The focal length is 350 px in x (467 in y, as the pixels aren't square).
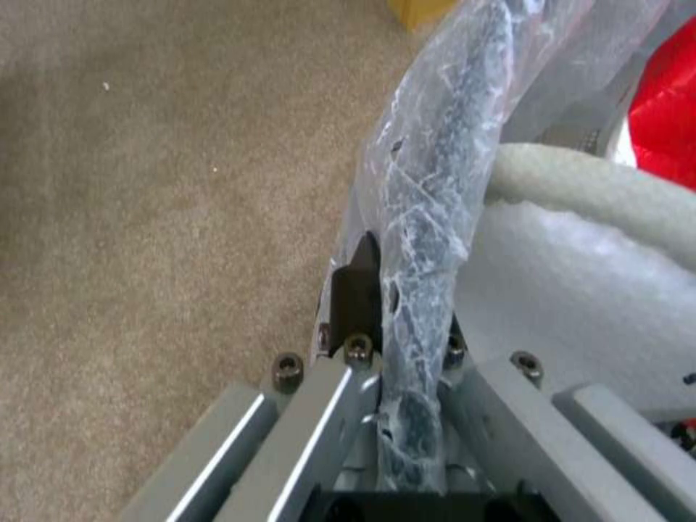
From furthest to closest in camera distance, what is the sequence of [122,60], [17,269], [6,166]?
[122,60], [6,166], [17,269]

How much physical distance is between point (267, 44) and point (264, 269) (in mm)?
303

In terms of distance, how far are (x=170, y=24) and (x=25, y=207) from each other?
0.301 m

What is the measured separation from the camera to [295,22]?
22.52 inches

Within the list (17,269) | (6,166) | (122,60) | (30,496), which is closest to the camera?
(30,496)

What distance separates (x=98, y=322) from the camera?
1.272 feet

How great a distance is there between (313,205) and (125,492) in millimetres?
293

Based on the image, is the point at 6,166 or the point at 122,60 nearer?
the point at 6,166

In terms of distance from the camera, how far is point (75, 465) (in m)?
0.334

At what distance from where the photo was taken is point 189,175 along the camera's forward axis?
18.15 inches

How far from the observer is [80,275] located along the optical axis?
0.410 meters

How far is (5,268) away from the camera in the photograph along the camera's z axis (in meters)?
0.417

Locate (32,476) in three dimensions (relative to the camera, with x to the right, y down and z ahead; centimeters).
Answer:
(-30.2, 15.3, 33.1)

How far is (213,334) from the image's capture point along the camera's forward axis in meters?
0.379

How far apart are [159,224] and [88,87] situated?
251mm

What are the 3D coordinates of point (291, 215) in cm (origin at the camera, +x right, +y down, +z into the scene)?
(-7.0, -4.3, 43.3)

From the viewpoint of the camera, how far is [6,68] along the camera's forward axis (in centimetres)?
55.3

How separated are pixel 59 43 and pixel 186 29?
210 millimetres

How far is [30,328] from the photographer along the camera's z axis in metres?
0.388

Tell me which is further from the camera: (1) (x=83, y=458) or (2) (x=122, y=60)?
(2) (x=122, y=60)

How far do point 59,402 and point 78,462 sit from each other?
0.056 m

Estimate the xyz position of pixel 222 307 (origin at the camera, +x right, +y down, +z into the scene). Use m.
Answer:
(-0.141, 0.038, 0.391)

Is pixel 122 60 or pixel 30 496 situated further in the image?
pixel 122 60
